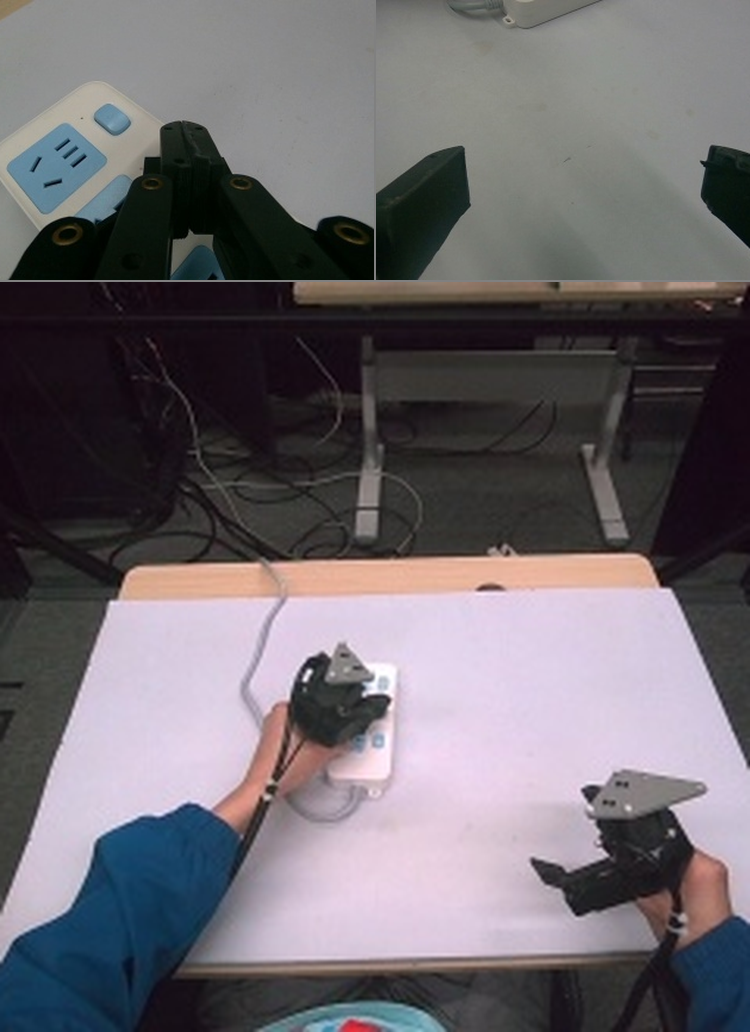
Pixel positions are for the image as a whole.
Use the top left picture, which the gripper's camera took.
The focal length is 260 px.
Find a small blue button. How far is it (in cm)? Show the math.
Location: (112, 119)
Endpoints: (105, 128), (120, 109)
Span in pixels = sqrt((120 - 105)^2 + (128 - 109)^2) = 24 px
Actual span ≈ 1.2 cm
Depth = focal length * actual span / span in pixels = 260 * 1.2 / 24 = 13.0 cm
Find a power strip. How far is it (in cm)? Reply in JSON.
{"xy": [38, 161], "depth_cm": 11.6}
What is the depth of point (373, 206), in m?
0.124
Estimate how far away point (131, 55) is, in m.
0.190
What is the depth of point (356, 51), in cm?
18.2
